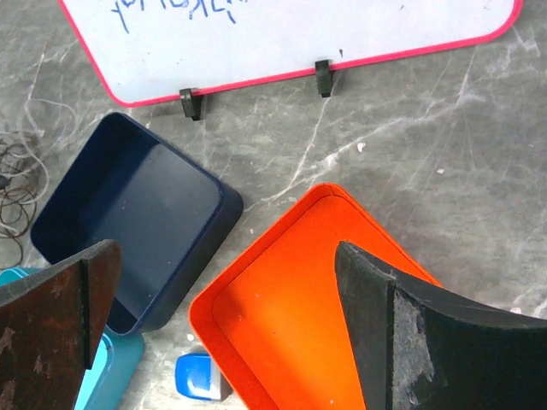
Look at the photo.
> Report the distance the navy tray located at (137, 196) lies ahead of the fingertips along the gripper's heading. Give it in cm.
21.4
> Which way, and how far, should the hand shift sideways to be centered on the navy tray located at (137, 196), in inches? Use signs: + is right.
-4.8
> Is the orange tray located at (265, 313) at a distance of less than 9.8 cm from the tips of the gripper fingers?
No
